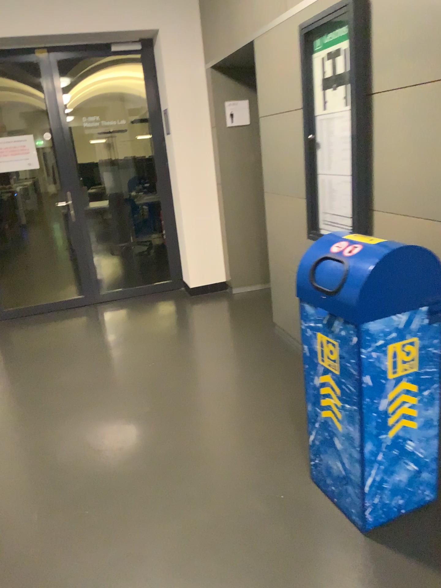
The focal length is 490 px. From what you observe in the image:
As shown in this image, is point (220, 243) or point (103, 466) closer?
point (103, 466)

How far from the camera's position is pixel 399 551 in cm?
174

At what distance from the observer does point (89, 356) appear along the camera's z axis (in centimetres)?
364

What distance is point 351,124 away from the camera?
7.70 ft

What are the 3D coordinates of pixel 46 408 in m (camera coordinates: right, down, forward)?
(-1.05, 0.73, 2.95)

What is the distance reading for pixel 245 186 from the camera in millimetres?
4523

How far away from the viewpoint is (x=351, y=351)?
1.70m

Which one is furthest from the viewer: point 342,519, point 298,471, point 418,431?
point 298,471

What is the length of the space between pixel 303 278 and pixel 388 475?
30.7 inches

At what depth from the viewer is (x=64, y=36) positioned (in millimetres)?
4051

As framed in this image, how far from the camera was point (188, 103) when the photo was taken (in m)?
4.50

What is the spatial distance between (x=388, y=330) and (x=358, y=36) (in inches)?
53.7

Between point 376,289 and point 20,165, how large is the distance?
3.87 meters

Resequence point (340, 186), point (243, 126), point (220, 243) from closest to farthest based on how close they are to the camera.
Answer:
point (340, 186) → point (243, 126) → point (220, 243)

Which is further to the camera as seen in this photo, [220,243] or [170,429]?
[220,243]

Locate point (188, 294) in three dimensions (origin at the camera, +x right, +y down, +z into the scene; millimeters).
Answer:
(-314, 65, 4914)

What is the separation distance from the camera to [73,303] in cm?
490

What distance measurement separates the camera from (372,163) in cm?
227

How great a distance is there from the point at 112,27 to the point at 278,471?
147 inches

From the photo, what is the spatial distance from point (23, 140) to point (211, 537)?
3.94m

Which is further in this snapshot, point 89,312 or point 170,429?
point 89,312

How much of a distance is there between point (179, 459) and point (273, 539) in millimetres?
665

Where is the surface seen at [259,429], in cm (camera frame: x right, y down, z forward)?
(21, 74, 253)
